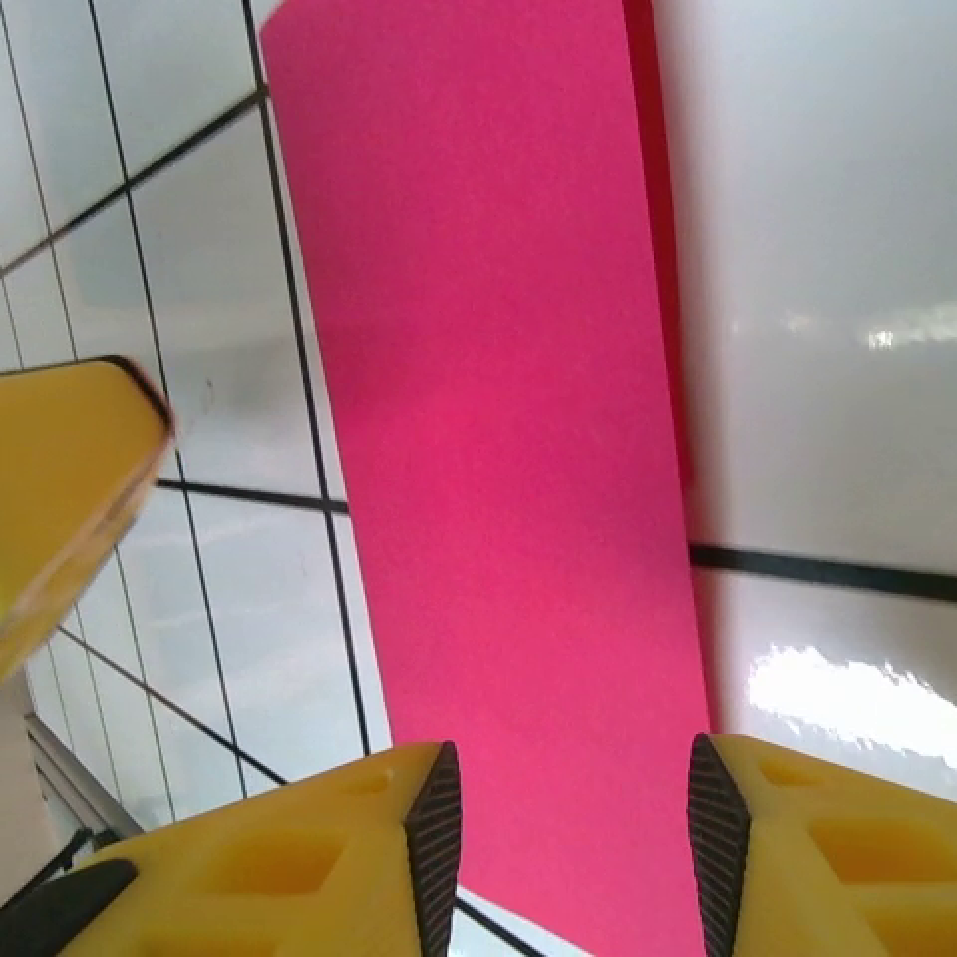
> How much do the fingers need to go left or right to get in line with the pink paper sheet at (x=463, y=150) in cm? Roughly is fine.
left 2
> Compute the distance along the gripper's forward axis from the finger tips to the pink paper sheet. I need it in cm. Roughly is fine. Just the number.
8
